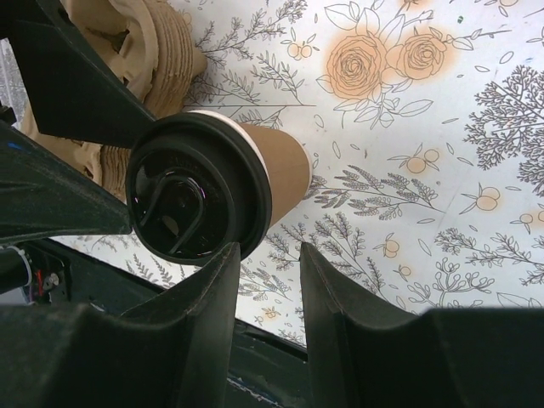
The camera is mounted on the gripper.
Operator: How far must the fingertips go to be at the black lid (centimeters)? Leave out the unit.
Robot: 4.3
